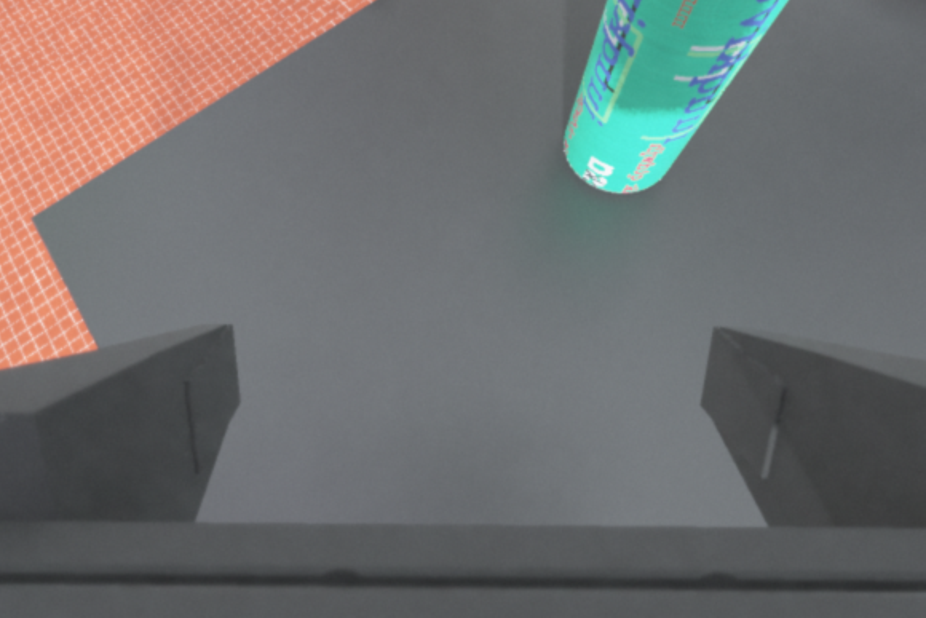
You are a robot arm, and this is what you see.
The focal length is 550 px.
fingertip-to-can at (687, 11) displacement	Right by 7 centimetres, up by 7 centimetres and forward by 8 centimetres.
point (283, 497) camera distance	23 centimetres.
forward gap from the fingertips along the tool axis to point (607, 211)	17 centimetres.
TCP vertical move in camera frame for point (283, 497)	Down.
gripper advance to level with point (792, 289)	14 centimetres.
